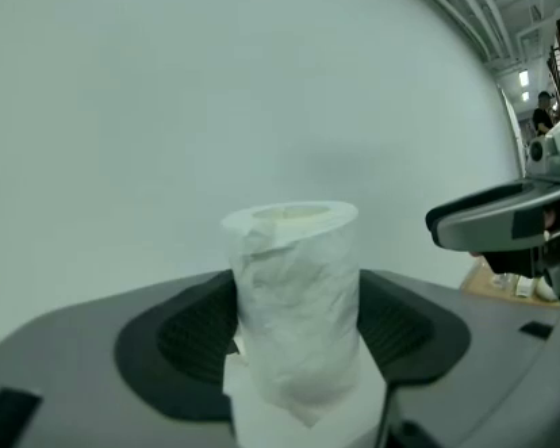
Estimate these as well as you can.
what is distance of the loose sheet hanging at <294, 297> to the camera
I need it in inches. 3.0
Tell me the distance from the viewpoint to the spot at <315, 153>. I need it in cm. 38.9
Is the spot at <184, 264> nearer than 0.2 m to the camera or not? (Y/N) N
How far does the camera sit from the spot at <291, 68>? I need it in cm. 35.2
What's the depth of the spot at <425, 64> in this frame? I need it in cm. 61.1
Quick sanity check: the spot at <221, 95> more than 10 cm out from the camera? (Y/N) Y
